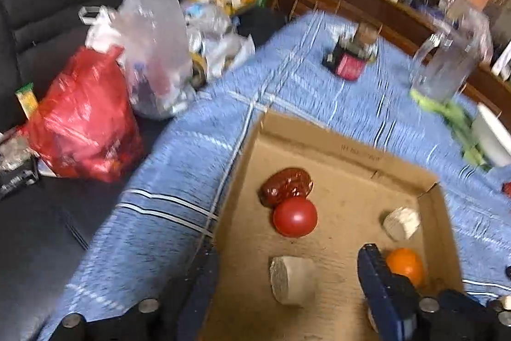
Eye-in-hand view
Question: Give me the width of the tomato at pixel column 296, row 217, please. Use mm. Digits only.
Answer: 32

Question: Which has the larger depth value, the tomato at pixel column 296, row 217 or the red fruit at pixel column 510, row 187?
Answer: red fruit

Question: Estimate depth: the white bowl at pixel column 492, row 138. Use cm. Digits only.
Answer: 41.6

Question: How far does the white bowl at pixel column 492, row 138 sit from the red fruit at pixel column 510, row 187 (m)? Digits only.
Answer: 0.099

